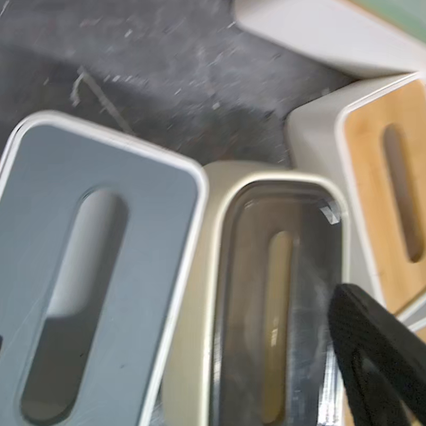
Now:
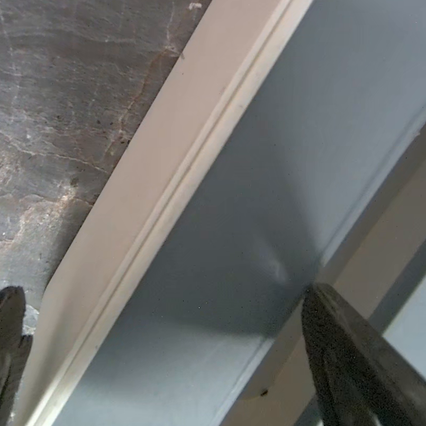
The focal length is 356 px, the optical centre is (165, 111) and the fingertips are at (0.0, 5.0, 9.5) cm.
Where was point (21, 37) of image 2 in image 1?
out of view
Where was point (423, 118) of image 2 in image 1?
[80, 205]
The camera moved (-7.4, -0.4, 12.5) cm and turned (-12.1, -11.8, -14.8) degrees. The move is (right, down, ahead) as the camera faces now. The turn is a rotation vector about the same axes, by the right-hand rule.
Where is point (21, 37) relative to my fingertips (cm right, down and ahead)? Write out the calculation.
Match in image 1: out of view, so can't triangulate
Depth ≈ 12.2 cm
Right of the camera = (x - centre x) * depth / focal length = (21 - 165) * 12.2 / 356 = -4.9 cm
Down from the camera = (y - centre y) * depth / focal length = (37 - 111) * 12.2 / 356 = -2.5 cm
From the fingertips = (right, down, depth) - fingertips = (-4.9, -2.5, 12.2) - (0.0, 5.0, 9.5) = (-4.9, -7.5, 2.7) cm
Between the fingers? no
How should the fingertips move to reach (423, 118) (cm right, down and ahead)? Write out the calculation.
Match in image 1: (80, 205)
Lens distortion: small
With the camera's turn undone = (80, 205) rotated by (12.1, 11.8, 14.8) degrees = (145, 113)
Parallax in x = 145 - 423 = -278 px
Pixels from centre = 145 - 165 = -20 px
Depth = (focal length * move right - pixels from centre * move ahead) / parallax = (356 * (-7.4) - (-20) * 12.5) / (-278) = (-2634.4 - (-250)) / (-278) = -2384.4 / (-278) = 8.6 cm
Right of the camera = (x - centre x) * depth / focal length = (423 - 165) * 8.6 / 356 = 6.2 cm
Down from the camera = (y - centre y) * depth / focal length = (118 - 111) * 8.6 / 356 = 0.2 cm
From the fingertips = (right, down, depth) - fingertips = (6.2, 0.2, 8.6) - (0.0, 5.0, 9.5) = (6.2, -4.8, -0.9) cm
Between the fingers? no
